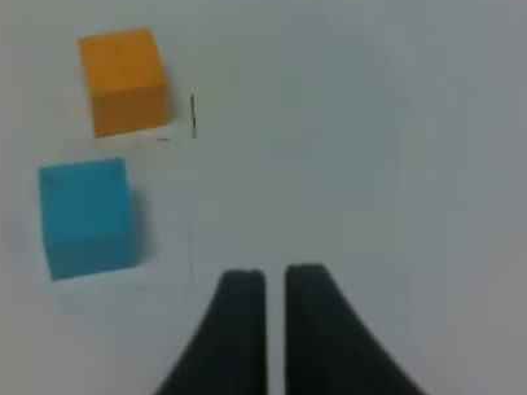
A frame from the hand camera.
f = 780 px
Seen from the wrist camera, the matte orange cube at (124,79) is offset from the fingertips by 6 centimetres to the left.
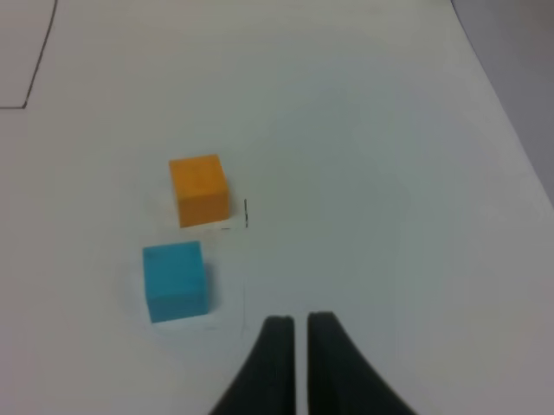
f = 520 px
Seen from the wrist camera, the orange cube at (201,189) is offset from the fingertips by 6 centimetres to the left.
